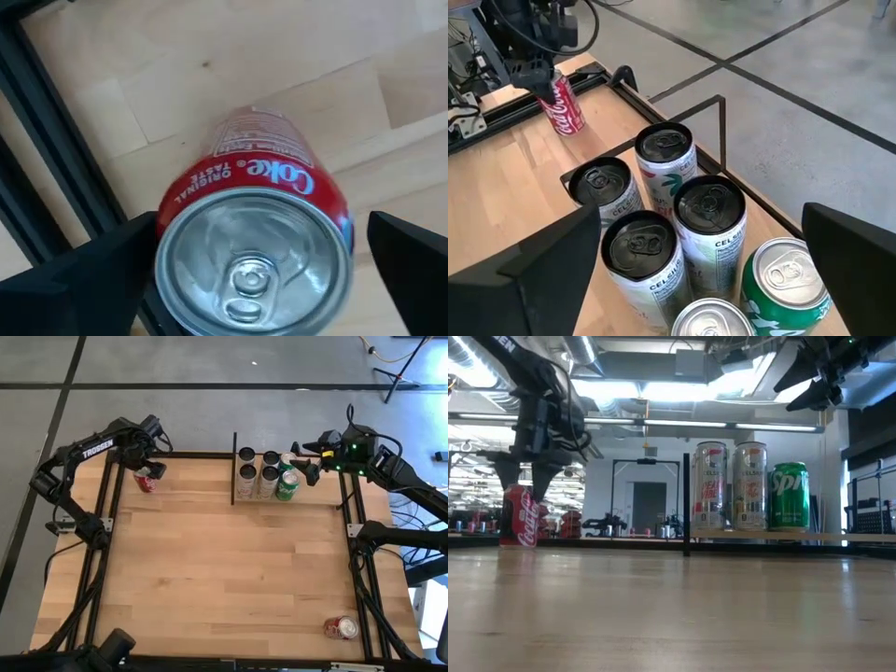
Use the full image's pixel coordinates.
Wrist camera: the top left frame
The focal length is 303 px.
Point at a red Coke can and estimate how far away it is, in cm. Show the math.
Position in the image: (252, 252)
Opposite edges: (157, 221), (351, 221)
Apparent size = 351 − 157 = 194 px
Actual size ≈ 5.5 cm
Depth = focal length × actual size ÷ apparent size = 303 × 5.5 ÷ 194 = 8.6 cm
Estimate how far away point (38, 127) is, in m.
0.188
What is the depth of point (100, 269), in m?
0.069
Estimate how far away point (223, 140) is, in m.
0.113
